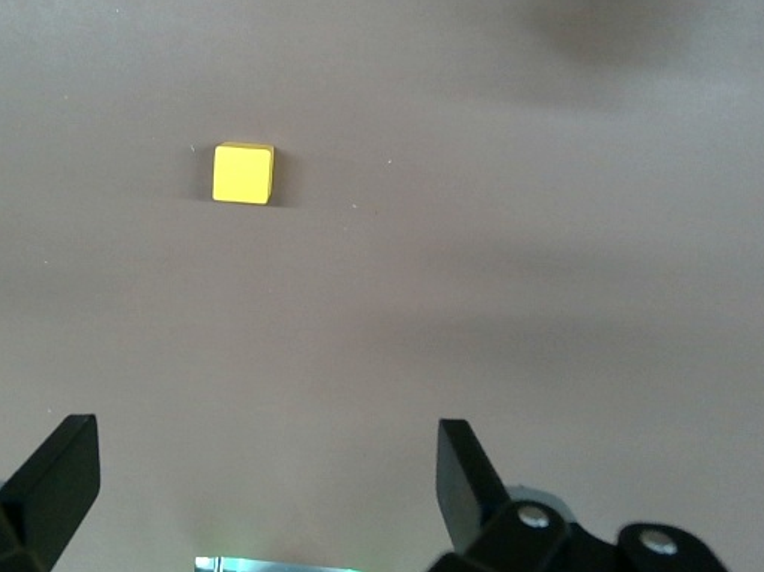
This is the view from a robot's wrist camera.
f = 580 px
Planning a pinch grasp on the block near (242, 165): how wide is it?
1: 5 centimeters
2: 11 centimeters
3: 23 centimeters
1
